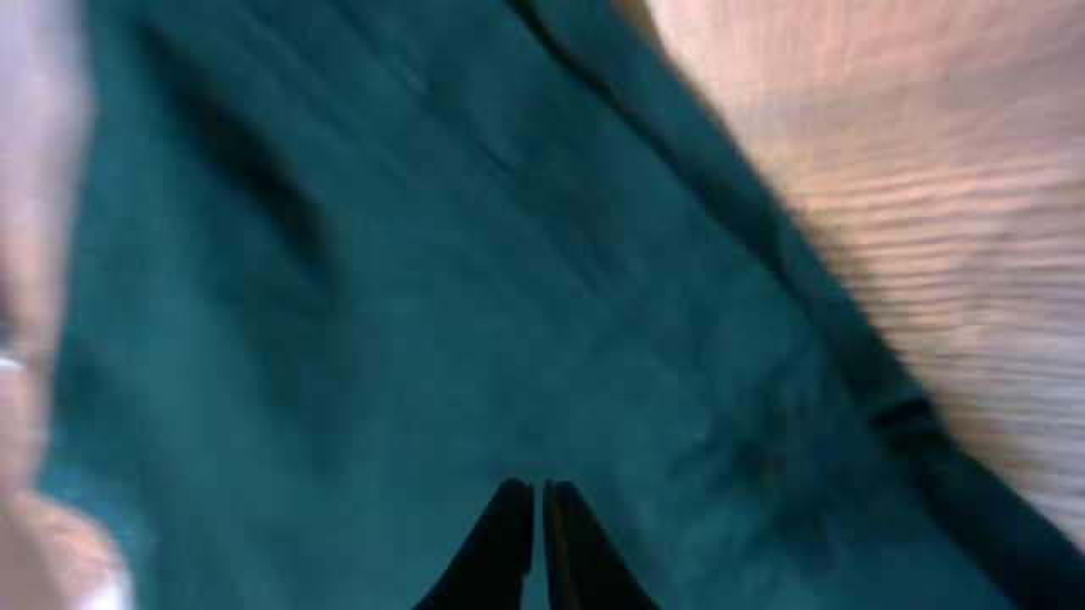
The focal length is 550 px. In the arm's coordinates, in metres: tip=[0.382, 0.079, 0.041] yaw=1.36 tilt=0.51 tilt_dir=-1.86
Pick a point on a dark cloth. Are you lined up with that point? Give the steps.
Dark cloth: pixel (450, 278)
Spot straight below the gripper: (642, 372)
Gap right in the picture ≈ -0.061 m
Gap up in the picture ≈ 0.013 m
Picture right, in the arm's axes = (cos(yaw), sin(yaw)) = (cos(1.36), sin(1.36)) = (0.209, 0.978)
Picture up, in the arm's axes = (-sin(yaw), cos(yaw)) = (-0.978, 0.209)
Move = gap right × picture right + gap up × picture up = -0.061 × (0.209, 0.978) + 0.013 × (-0.978, 0.209) = (-0.025, -0.057) m
New position = tip + move = (0.382, 0.079) + (-0.025, -0.057) = (0.357, 0.022) m
Distance to move = √((-0.025)² + (-0.057)²) = 0.062 m
Lined up (within 0.02 m)? 0.062 ≥ 0.02, so no
